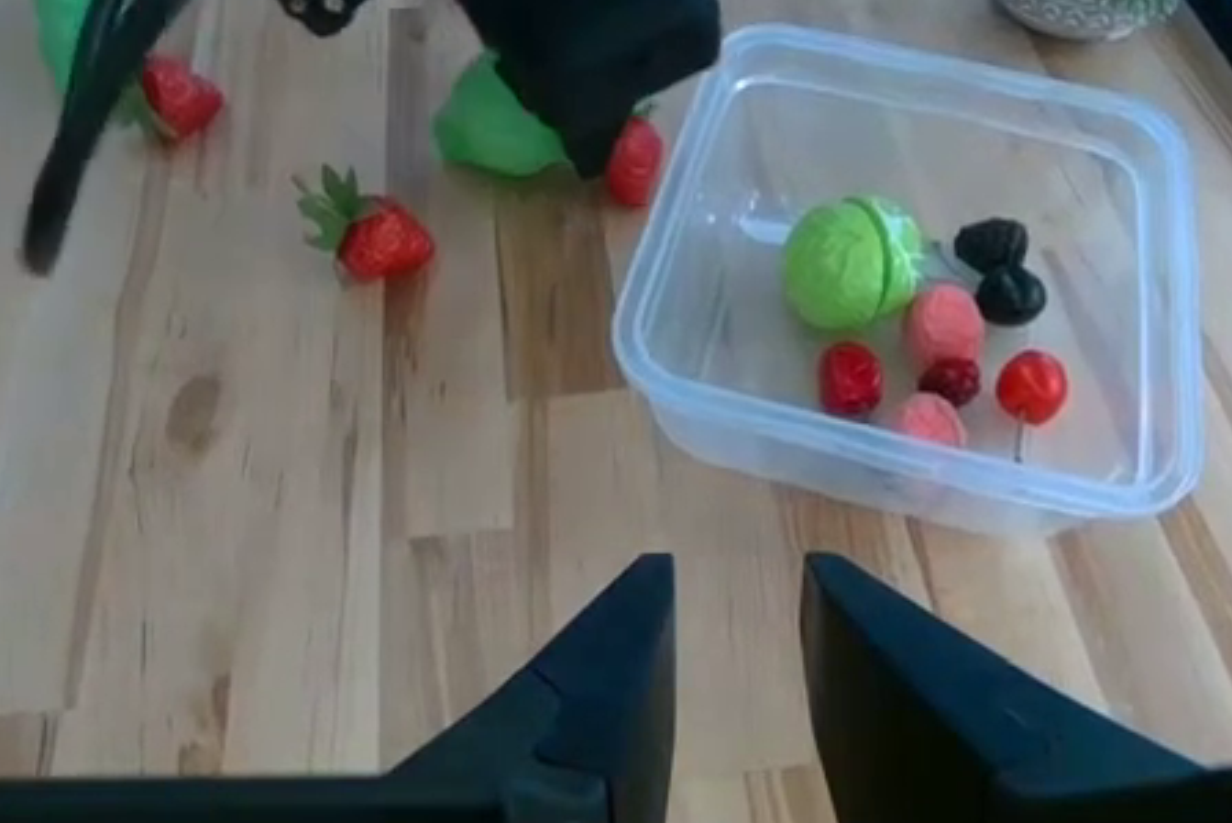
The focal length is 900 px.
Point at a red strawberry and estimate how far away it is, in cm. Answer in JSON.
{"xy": [182, 94], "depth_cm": 36.1}
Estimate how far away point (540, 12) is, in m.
0.261
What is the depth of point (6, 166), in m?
0.362
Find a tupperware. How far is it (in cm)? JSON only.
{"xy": [834, 116], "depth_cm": 35.0}
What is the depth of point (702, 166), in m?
0.305
